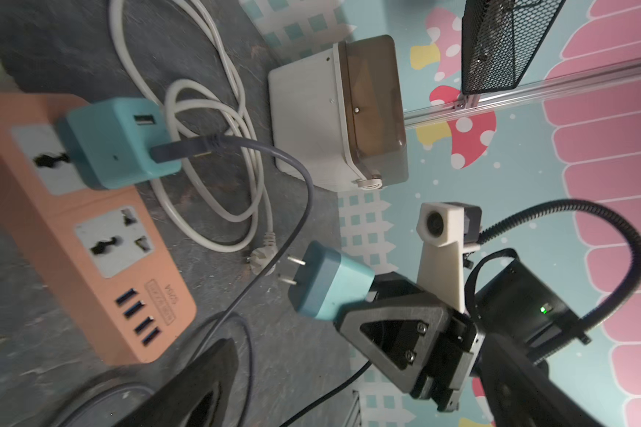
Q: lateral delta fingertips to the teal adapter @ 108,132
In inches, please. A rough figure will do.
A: 5 inches to the left
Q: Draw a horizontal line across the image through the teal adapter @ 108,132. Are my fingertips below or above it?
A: below
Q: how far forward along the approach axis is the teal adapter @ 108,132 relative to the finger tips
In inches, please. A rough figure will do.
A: 3 inches
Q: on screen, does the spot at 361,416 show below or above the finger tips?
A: below
